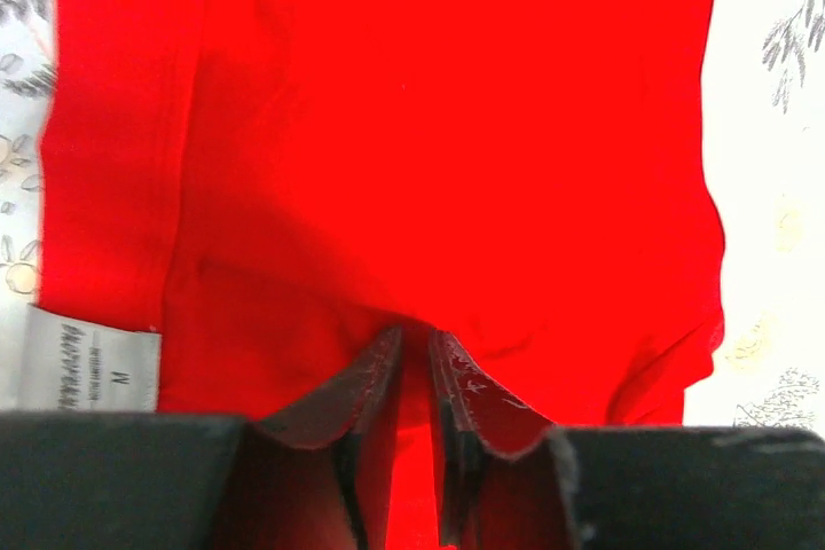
Work out how far left or right the white label is from the claw. Measure in millimetres. Use a full sentence.
The left-right offset of the white label with respect to the end effector is 91 millimeters left.

The red cloth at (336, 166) closer than 80 millimeters to the fingertips? (yes/no)
yes

